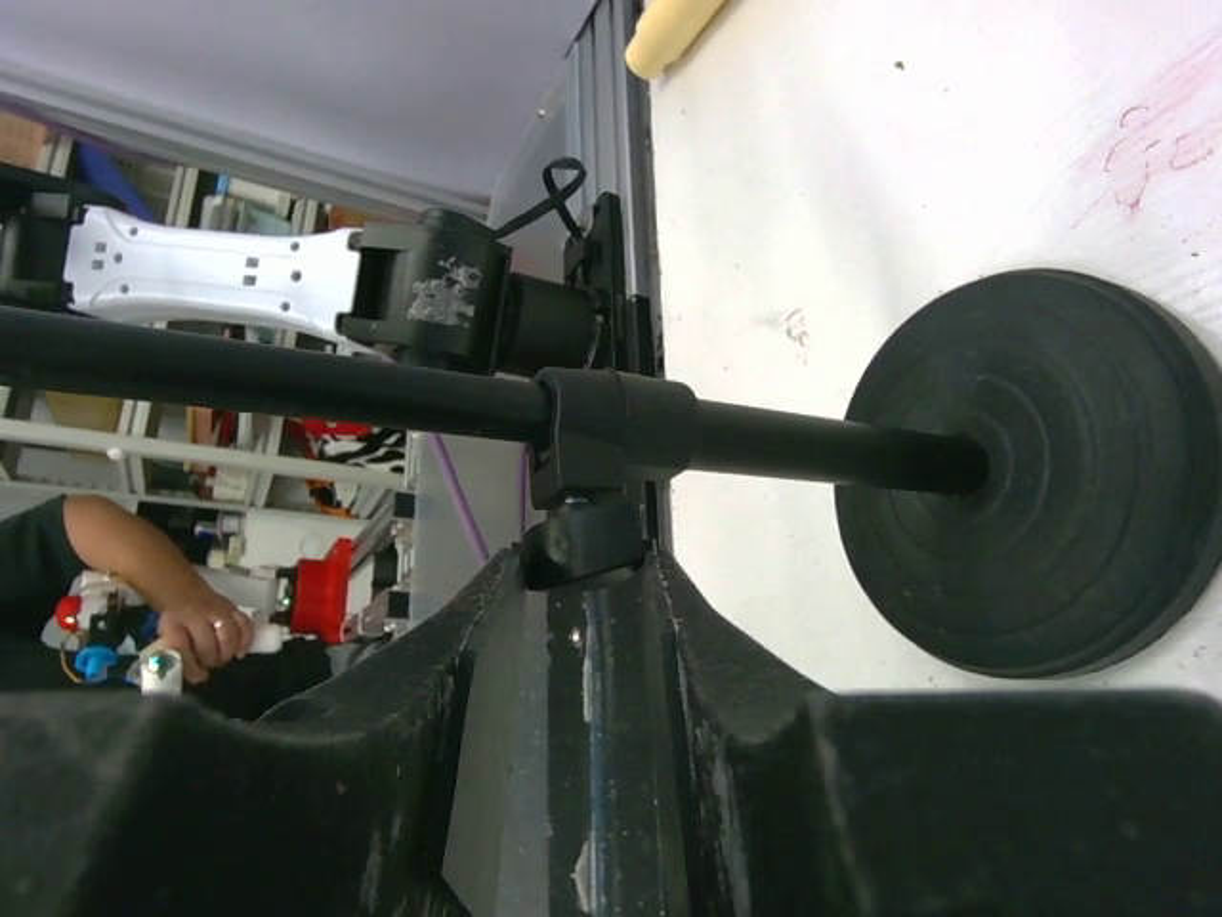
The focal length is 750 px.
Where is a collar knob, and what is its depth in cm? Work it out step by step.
Position in the image: (590, 524)
Endpoints: (525, 551), (641, 527)
Size in the image = sqrt((641 - 525)**2 + (551 - 527)**2) = 118 px
Physical size ~ 2.4 cm
Distance = focal length * physical size / size in the image = 750 * 2.4 / 118 = 15.3 cm
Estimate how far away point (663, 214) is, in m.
0.437
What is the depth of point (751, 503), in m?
0.328
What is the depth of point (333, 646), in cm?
103.9
